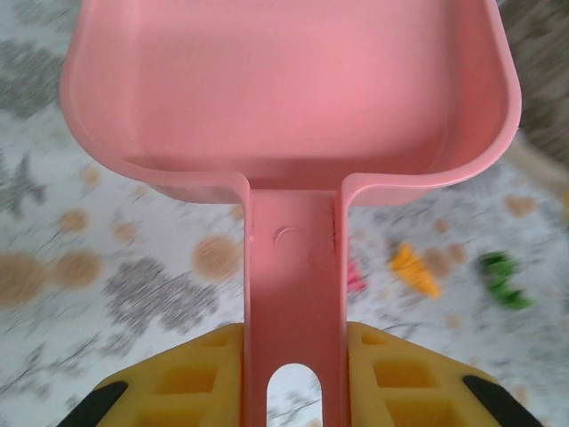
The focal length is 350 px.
Please determine how far apart the surface at [108, 43] and the surface at [556, 96] are. Roughly is fine. Don't use digits. Seven hundred seventy millimetres
I'd like to know the distance between the surface at [331, 298] and the surface at [355, 74]. Roughly is fine. Don't use digits. Eighty-seven millimetres
the depth at the surface at [556, 96]? Roughly is fine. Don't use digits. Six hundred twenty-nine millimetres
How far off is the surface at [108, 43] from whoever took this picture? Roughly is fine. Don't use digits. One hundred nineteen millimetres
distance from camera to the surface at [355, 74]? Roughly is fine. Don't use digits. One hundred twenty-nine millimetres
Tell me which of the surface at [228, 207] and the surface at [331, 298] sits nearer to the lens. The surface at [331, 298]
